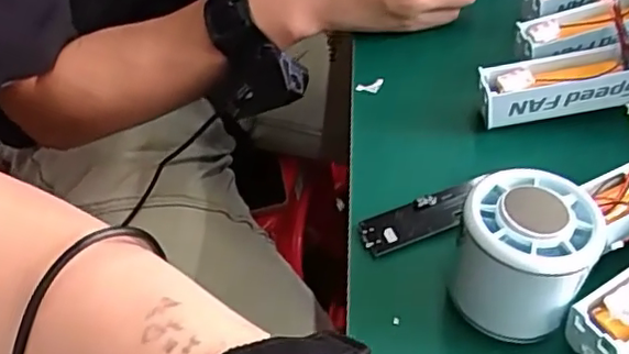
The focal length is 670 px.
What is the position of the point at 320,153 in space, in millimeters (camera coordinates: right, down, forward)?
(7, -29, 814)

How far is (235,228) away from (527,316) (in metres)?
0.342

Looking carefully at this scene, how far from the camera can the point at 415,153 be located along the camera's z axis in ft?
1.400

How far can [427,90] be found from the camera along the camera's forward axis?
428mm

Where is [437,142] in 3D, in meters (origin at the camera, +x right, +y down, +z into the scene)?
(0.078, -0.022, 0.420)

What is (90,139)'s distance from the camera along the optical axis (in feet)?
1.802

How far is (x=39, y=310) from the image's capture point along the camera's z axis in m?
0.235

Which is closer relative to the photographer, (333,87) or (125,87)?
(125,87)

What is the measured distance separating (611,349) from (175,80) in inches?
13.40

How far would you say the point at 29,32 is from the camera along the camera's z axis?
0.484 metres

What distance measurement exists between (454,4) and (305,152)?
1.259 feet

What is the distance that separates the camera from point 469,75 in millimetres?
417

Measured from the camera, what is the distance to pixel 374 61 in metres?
0.464

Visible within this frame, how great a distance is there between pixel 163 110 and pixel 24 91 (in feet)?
0.331

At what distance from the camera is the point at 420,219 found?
0.354 meters

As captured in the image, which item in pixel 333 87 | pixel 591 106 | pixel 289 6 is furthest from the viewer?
pixel 333 87

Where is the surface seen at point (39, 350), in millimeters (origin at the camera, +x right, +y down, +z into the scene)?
(-99, 63, 241)

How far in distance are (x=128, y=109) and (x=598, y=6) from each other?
342mm

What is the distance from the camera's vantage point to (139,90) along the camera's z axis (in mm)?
493

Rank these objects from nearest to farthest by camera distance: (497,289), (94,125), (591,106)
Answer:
(497,289), (591,106), (94,125)

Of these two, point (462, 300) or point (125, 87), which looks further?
point (125, 87)

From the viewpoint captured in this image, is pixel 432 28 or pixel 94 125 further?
pixel 94 125

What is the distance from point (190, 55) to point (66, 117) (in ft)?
0.403
